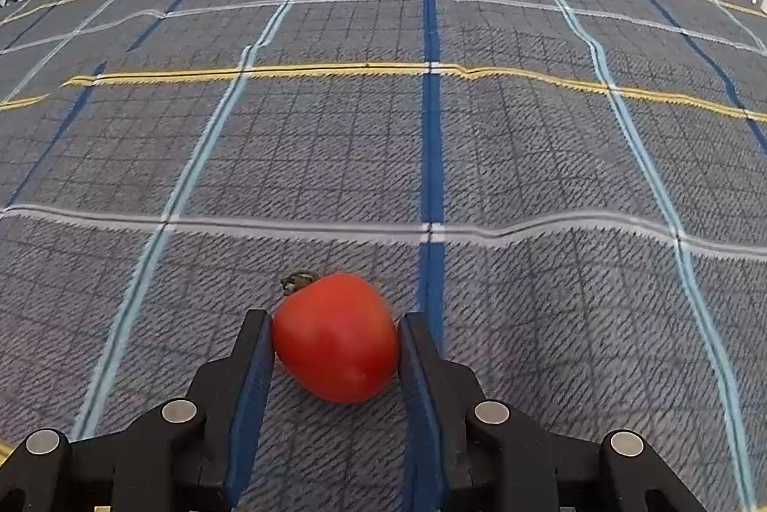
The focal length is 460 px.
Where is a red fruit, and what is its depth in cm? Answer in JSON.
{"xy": [335, 337], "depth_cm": 10.8}
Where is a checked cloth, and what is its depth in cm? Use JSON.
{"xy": [481, 161], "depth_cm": 18.7}
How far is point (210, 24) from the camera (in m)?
0.312
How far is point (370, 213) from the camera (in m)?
0.175
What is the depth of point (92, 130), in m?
0.235
